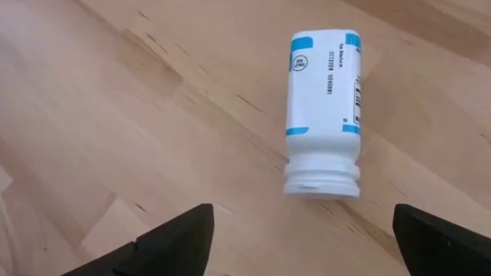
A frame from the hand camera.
Prompt: Ignore everything else; how wide is the white bottle?
Response: That'd be about 0.034 m.

Prompt: So how far away from us is the white bottle in this picture?
Response: It's about 0.138 m away.

Prompt: How long is the white bottle please?
Response: around 0.083 m

